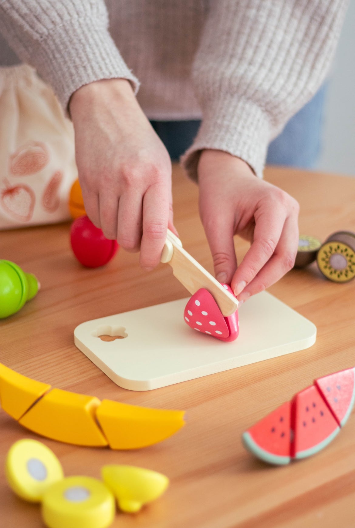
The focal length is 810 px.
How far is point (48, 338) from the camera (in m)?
0.673
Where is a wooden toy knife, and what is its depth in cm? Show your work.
Location: (195, 274)
Edge pixels: (165, 244), (233, 311)
Size in the image = sqrt((233 - 165)^2 + (311 - 244)^2) = 95 px
Actual size ≈ 7.9 cm
Distance = focal length * actual size / size in the image = 810 * 7.9 / 95 = 67.4 cm
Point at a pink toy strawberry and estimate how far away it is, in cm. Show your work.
Location: (211, 317)
Edge pixels: (189, 300), (237, 337)
Size in the image = sqrt((237 - 189)^2 + (337 - 300)^2) = 61 px
Actual size ≈ 4.9 cm
Distance = focal length * actual size / size in the image = 810 * 4.9 / 61 = 65.1 cm
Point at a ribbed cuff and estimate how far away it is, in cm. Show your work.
Location: (79, 57)
Edge pixels: (30, 53), (123, 61)
Size in the image = sqrt((123 - 30)^2 + (61 - 53)^2) = 93 px
Actual size ≈ 8.3 cm
Distance = focal length * actual size / size in the image = 810 * 8.3 / 93 = 72.3 cm
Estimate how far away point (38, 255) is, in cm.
83.3
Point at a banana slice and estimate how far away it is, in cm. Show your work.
Location: (136, 424)
Edge pixels: (99, 423), (181, 426)
Size in the image = sqrt((181 - 99)^2 + (426 - 423)^2) = 82 px
Actual size ≈ 5.4 cm
Distance = focal length * actual size / size in the image = 810 * 5.4 / 82 = 53.3 cm
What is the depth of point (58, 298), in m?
0.742
